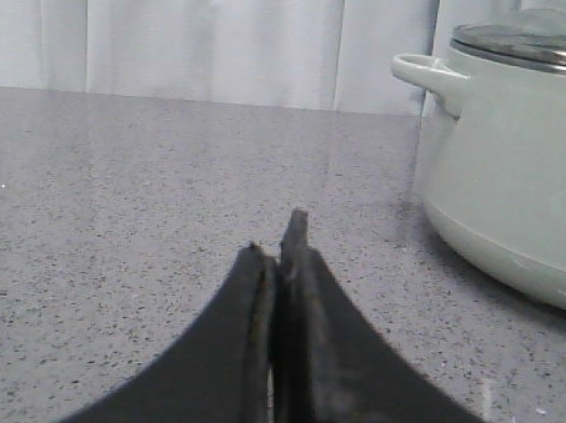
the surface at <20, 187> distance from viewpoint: 0.460 m
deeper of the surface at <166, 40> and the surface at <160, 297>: the surface at <166, 40>
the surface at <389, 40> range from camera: 0.744 m
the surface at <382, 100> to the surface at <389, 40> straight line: 0.077 m
